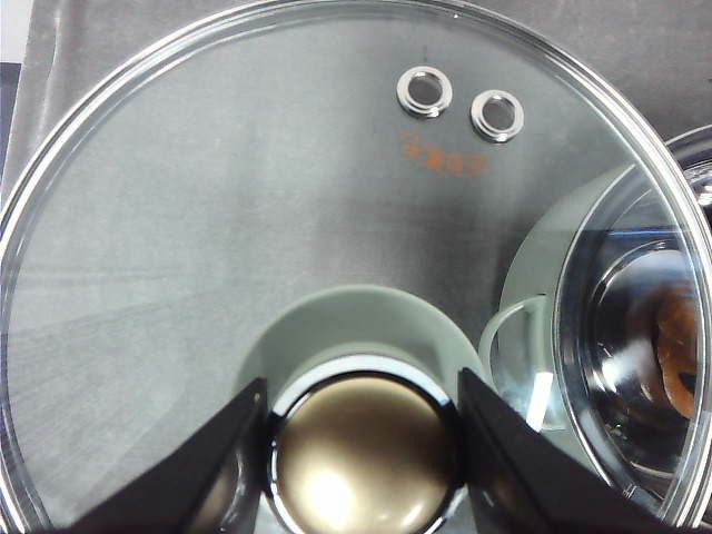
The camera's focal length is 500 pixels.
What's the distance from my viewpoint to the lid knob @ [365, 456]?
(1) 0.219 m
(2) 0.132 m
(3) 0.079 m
3
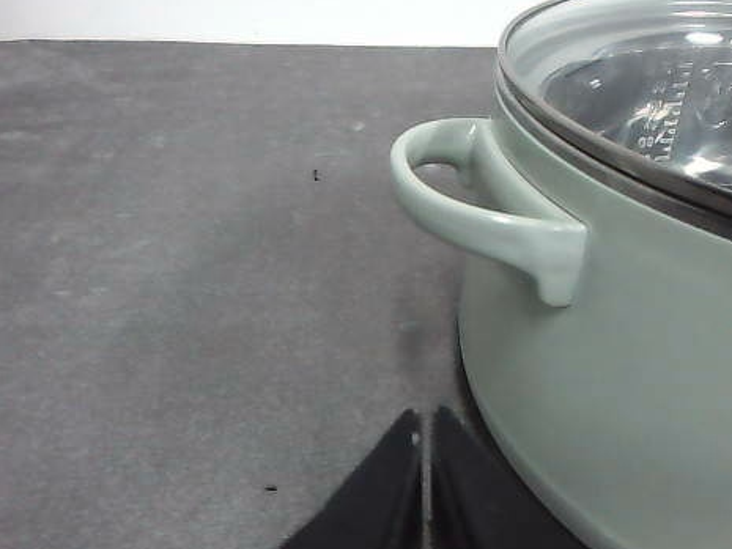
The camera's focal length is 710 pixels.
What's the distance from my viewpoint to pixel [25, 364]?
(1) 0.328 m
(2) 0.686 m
1
